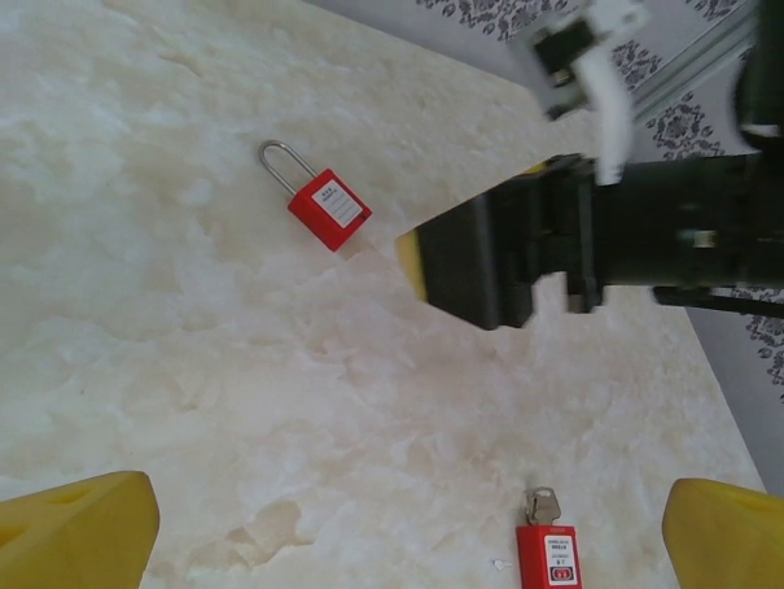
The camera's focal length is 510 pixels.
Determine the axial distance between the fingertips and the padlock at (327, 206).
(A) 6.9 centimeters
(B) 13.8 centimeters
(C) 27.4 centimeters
C
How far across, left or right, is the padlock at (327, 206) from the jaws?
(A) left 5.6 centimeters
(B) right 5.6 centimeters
A
